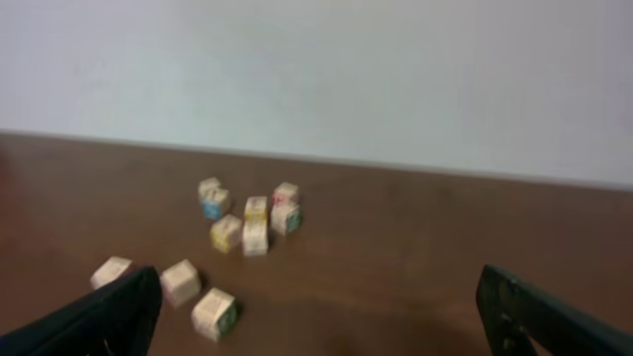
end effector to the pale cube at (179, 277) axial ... 20.8 cm
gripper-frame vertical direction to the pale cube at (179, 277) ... down
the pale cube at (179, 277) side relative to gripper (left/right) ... left
